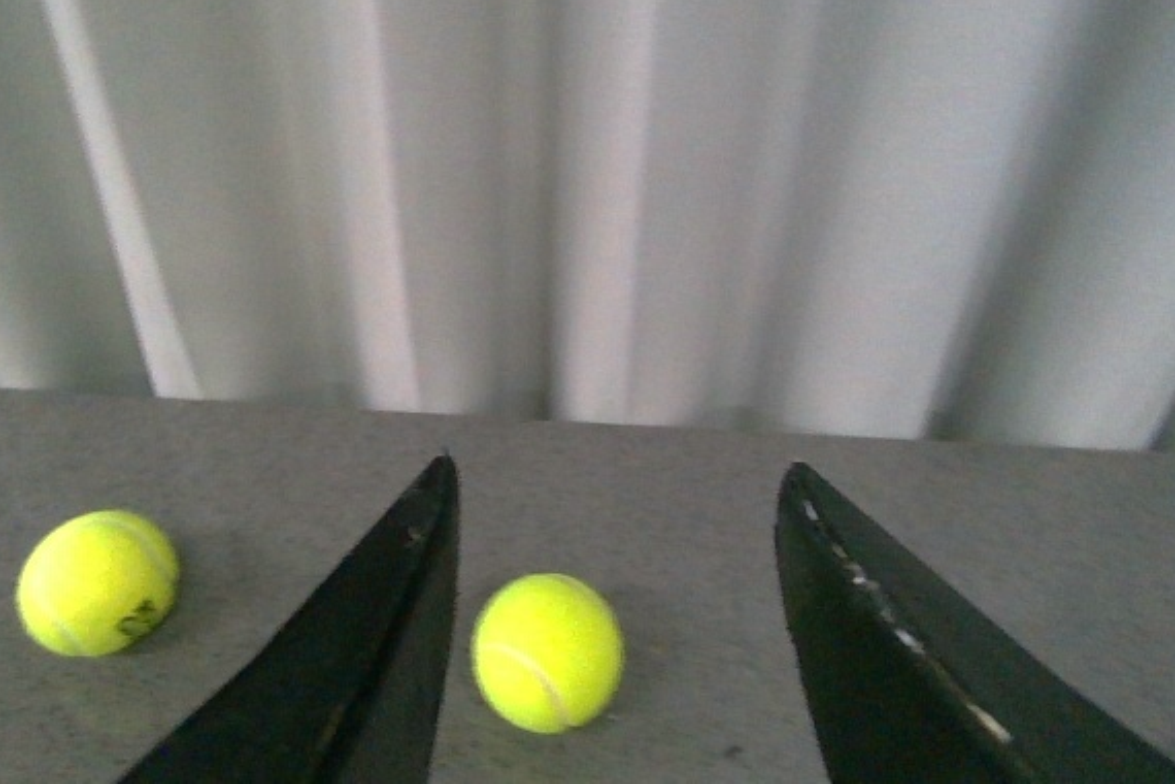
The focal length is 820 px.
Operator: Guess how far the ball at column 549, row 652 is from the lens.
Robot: Roughly 35.0 cm.
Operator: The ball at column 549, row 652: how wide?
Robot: Best guess: 6.9 cm.
